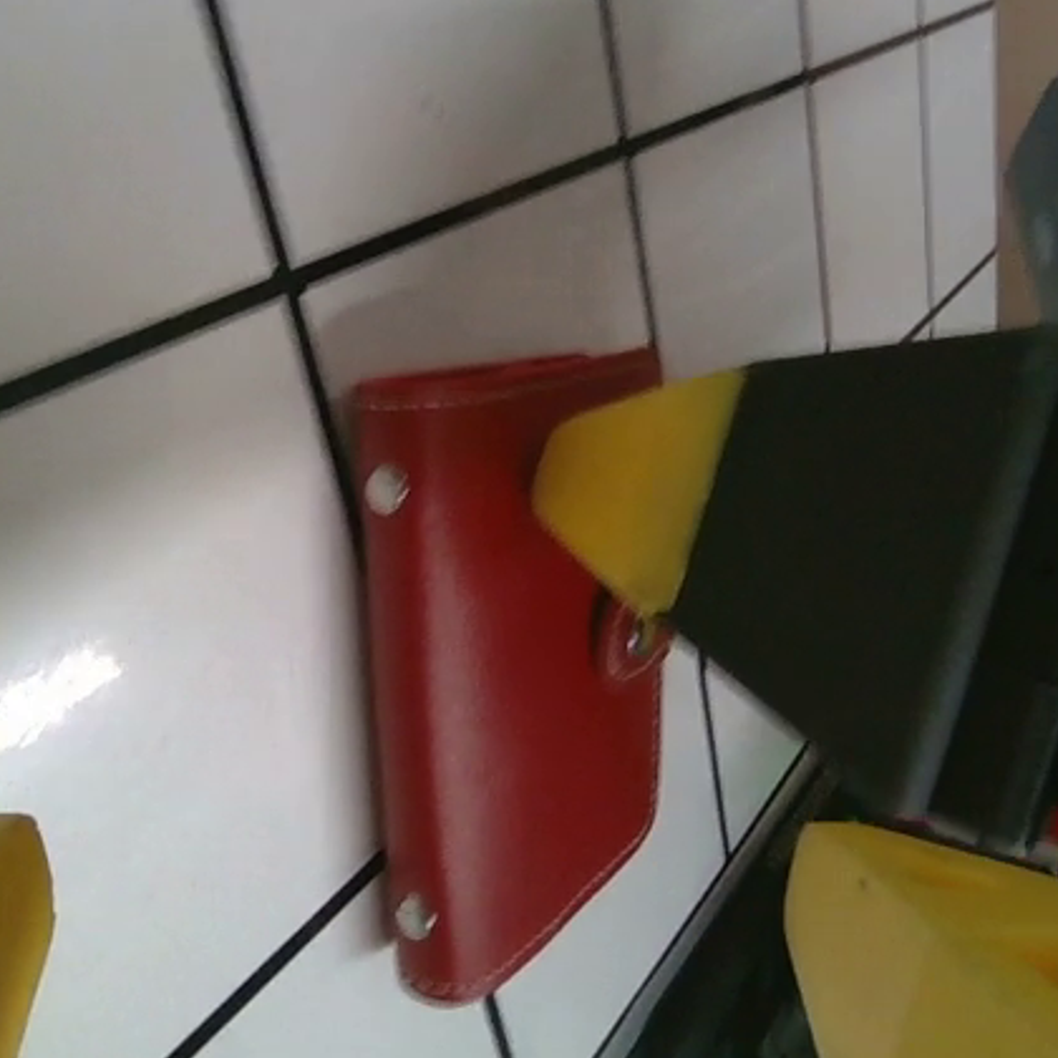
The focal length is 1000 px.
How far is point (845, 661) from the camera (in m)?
0.117
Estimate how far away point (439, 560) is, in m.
0.154
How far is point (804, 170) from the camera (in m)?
0.280
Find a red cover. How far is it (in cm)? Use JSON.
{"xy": [515, 693], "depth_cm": 16.8}
